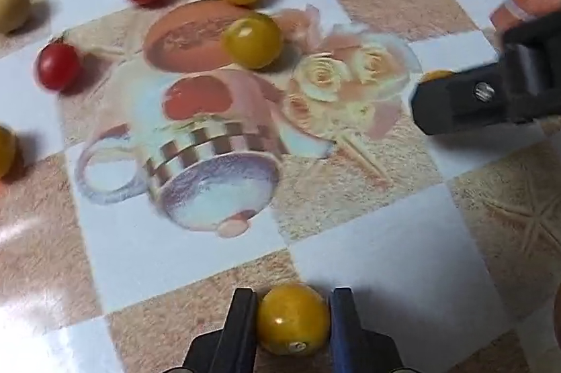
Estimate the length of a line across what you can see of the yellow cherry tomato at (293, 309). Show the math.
Actual size ~ 2.0 cm
Opposite edges: (293, 284), (293, 355)
Apparent size = 355 - 284 = 71 px
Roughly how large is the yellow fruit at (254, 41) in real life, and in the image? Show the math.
Actual size ~ 2.2 cm
Opposite edges: (231, 58), (278, 24)
Apparent size = sqrt((278 - 231)**2 + (58 - 24)**2) = 58 px
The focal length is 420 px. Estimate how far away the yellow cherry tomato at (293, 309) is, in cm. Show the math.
Distance from the camera = focal length * actual size / apparent size = 420 * 2.0 / 71 = 11.8 cm
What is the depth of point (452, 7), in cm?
18.7
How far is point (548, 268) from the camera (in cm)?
14.3
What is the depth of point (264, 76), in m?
0.16
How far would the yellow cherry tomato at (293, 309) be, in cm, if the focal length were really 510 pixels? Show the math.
Distance from the camera = focal length * actual size / apparent size = 510 * 2.0 / 71 = 14.4 cm
